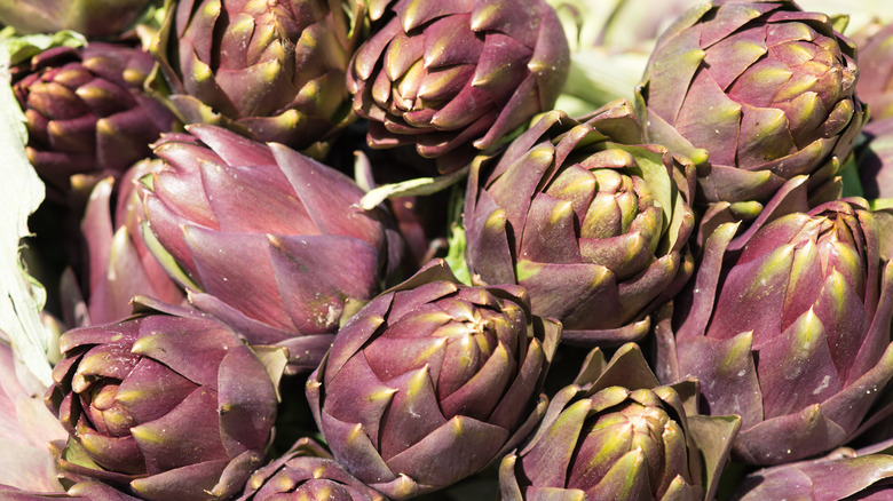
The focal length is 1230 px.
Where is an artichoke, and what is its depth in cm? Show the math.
Pixel: (266, 237)
Edges: (156, 154), (366, 299)
Apparent span = √((366 − 156)² + (299 − 154)²) = 255 px
Physical span ≈ 8.5 cm
Distance from the camera = focal length × physical span / apparent span = 1230 × 8.5 / 255 = 41.0 cm
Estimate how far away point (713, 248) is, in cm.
40.5
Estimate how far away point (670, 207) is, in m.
0.40
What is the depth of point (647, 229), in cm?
38.9
